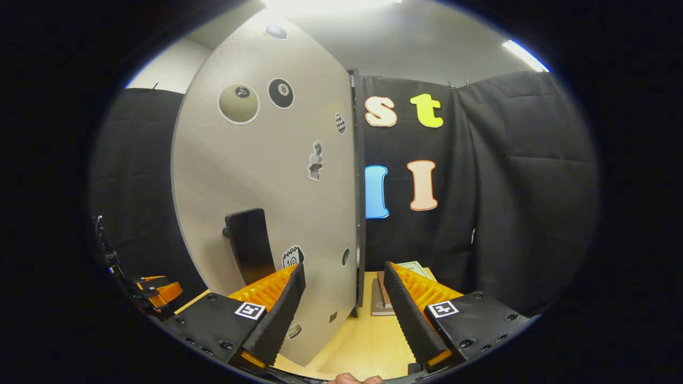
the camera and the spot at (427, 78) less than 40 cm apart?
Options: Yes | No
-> No
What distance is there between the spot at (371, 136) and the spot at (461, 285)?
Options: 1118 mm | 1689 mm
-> 1118 mm
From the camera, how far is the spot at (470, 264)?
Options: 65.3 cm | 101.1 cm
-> 65.3 cm
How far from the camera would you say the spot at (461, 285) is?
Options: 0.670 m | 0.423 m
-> 0.670 m
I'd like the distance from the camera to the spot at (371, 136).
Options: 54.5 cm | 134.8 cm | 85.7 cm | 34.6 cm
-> 85.7 cm
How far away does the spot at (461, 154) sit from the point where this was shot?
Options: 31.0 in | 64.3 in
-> 31.0 in
